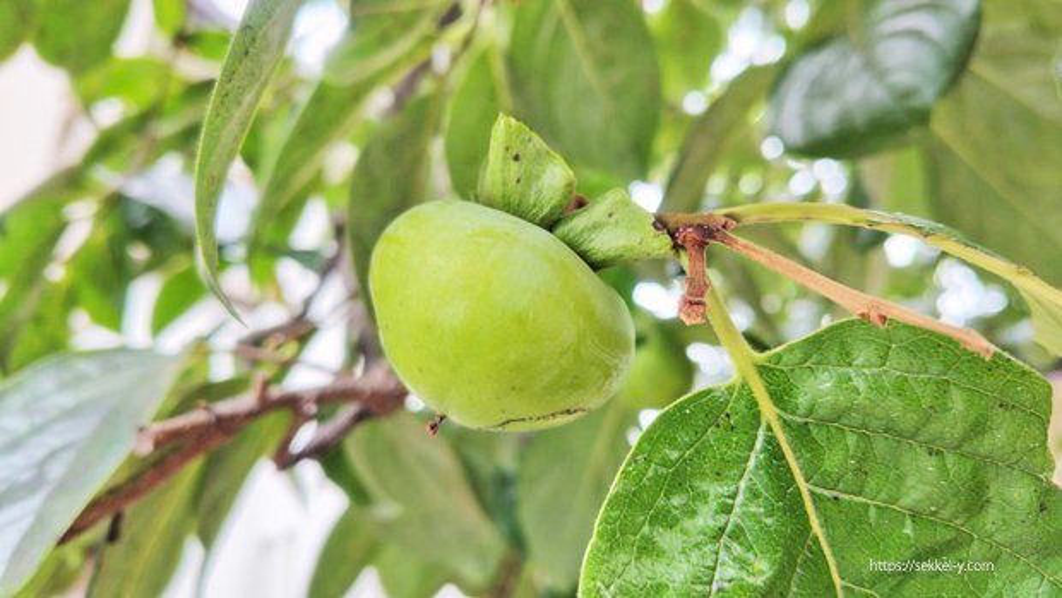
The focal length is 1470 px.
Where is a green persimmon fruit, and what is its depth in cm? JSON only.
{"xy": [495, 317], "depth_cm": 25.3}
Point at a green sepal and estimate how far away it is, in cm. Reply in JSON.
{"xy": [614, 232], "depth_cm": 26.5}
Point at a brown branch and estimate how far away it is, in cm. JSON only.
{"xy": [225, 429], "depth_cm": 35.0}
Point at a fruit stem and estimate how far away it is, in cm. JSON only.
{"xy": [696, 261], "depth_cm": 25.9}
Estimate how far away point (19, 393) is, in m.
0.322
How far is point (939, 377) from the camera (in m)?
0.268
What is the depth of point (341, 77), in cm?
36.5
